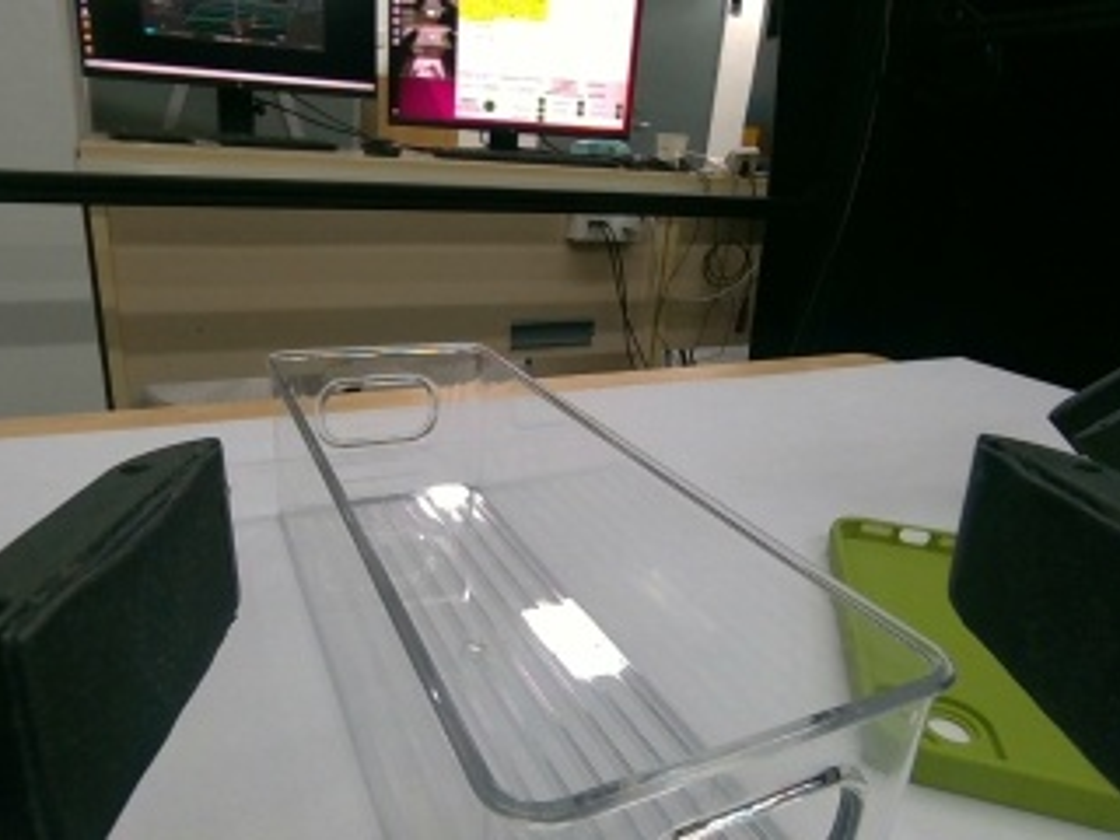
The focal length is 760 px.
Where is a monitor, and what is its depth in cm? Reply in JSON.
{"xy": [516, 68], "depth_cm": 180.1}
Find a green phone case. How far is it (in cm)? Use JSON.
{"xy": [999, 757], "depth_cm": 22.7}
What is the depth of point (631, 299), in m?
1.74
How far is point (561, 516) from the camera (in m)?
0.29
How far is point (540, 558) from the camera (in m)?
0.32
